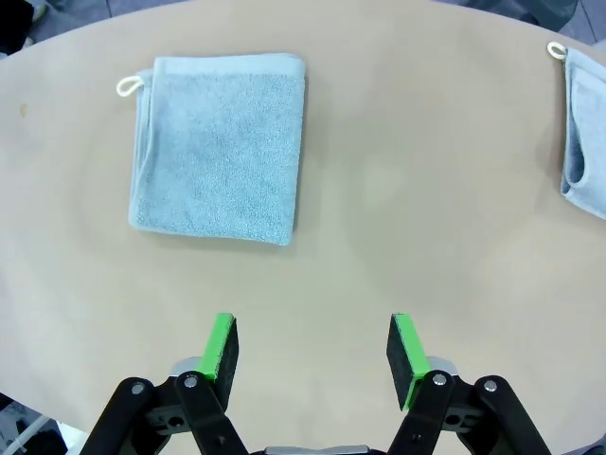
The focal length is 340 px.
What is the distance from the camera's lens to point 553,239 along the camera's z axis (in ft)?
1.027

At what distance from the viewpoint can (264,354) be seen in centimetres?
35.7

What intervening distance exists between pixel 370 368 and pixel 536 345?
0.683 feet

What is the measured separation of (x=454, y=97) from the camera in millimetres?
302

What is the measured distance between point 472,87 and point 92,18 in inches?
67.02

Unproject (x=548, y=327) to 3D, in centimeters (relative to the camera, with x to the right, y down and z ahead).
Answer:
(29.2, 11.2, 32.8)

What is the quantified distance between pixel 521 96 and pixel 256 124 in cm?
28.0

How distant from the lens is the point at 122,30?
0.316m

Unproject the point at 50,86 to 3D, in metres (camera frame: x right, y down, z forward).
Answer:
(-0.333, -0.193, 0.332)

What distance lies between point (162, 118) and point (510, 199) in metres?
0.368

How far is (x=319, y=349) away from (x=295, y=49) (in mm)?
309

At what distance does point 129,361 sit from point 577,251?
1.847 ft

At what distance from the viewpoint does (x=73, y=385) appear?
395 mm

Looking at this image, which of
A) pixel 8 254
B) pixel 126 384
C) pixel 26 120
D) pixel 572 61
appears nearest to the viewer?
pixel 126 384

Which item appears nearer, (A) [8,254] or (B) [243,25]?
(B) [243,25]

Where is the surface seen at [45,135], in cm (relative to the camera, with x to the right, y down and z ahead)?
(-33.5, -12.8, 34.1)

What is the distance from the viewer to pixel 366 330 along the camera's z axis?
1.128 feet

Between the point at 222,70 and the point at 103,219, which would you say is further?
the point at 103,219

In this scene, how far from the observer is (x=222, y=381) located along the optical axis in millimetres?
107

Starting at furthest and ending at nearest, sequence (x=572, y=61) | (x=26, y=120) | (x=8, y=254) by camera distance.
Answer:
(x=8, y=254) > (x=26, y=120) > (x=572, y=61)

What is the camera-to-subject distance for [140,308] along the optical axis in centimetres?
36.2

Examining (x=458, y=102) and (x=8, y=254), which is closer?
(x=458, y=102)

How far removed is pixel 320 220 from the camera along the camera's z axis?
33.1 cm
